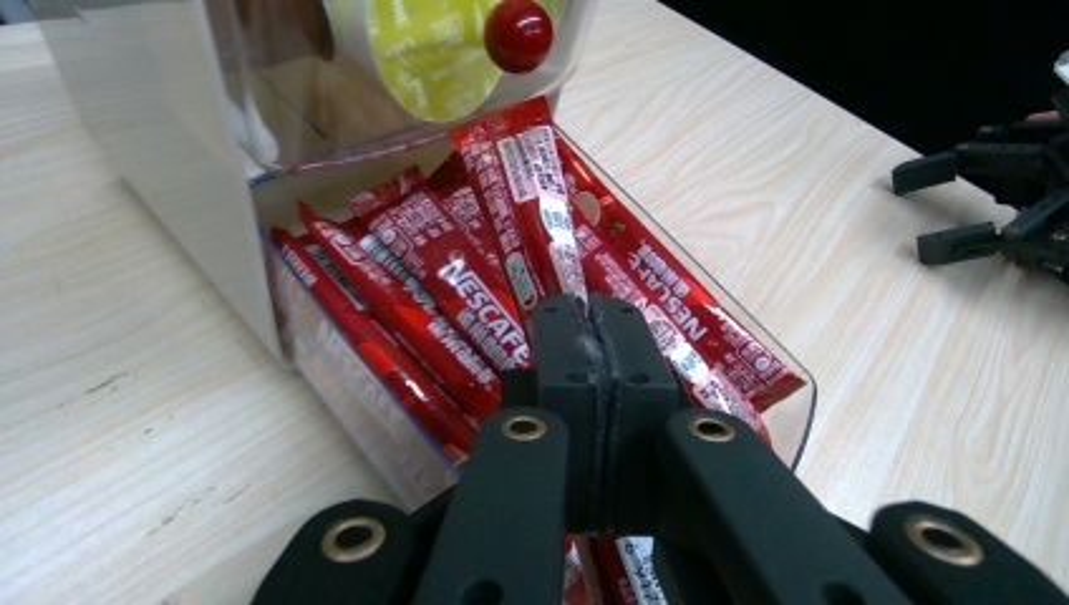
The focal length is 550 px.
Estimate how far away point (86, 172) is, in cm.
25.3
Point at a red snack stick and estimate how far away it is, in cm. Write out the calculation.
Position in the image: (422, 328)
Edge pixels: (382, 325), (411, 297)
Span in the image = sqrt((411 - 382)**2 + (325 - 297)**2) = 40 px
Real span ~ 1.1 cm
Distance = focal length * real span / span in the image = 550 * 1.1 / 40 = 15.1 cm
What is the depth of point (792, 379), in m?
0.192
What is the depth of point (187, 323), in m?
0.217
